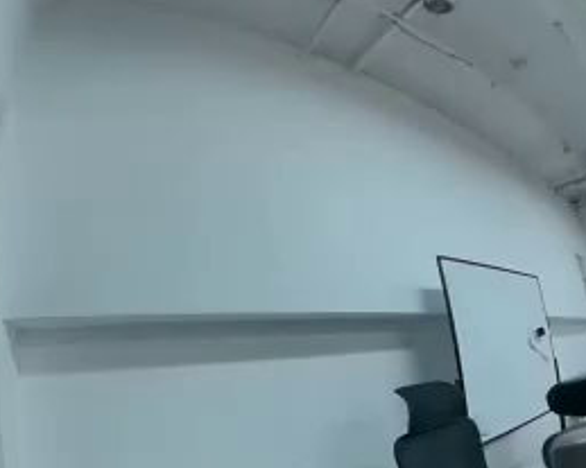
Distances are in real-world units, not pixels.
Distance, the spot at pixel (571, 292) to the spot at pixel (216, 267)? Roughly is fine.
Around 3.5 m.

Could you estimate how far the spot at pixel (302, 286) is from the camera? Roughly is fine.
Around 1.3 m.

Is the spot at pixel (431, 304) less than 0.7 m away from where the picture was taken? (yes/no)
No.

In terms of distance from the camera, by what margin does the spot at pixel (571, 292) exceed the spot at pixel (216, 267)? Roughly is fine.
Around 1.8 m.

